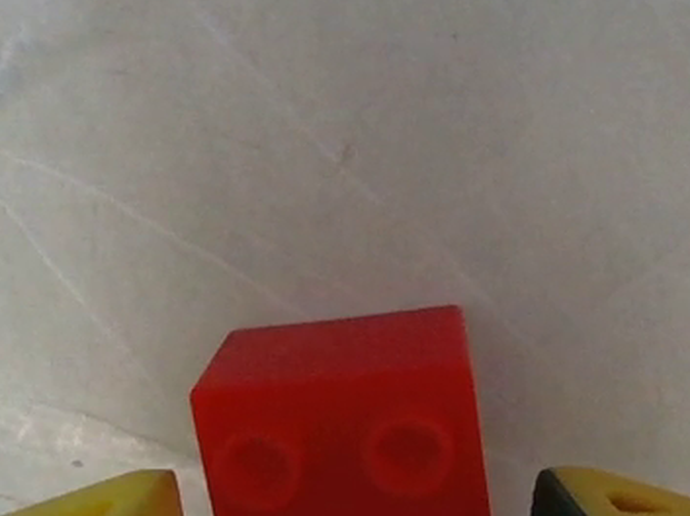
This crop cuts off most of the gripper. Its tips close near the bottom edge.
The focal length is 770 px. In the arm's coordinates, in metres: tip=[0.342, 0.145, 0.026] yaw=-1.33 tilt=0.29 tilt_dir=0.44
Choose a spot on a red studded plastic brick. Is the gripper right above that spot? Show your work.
Red studded plastic brick: pixel (341, 438)
Spot straight below the gripper: (358, 511)
Error right in the image ≈ -0.001 m
Error up in the image ≈ 0.013 m
Image right, in the arm's axes = (cos(yaw), sin(yaw)) = (cos(-1.33), sin(-1.33)) = (0.238, -0.971)
Image up, in the arm's axes = (-sin(yaw), cos(yaw)) = (0.971, 0.238)
Move = error right · image right + error up · image up = -0.001 · (0.238, -0.971) + 0.013 · (0.971, 0.238) = (0.012, 0.004) m
New position = tip + move = (0.342, 0.145) + (0.012, 0.004) = (0.354, 0.149) m
Length of the move = √(0.012² + 0.004²) = 0.013 m
Lined up (within 0.02 m)? 0.013 < 0.02, so yes
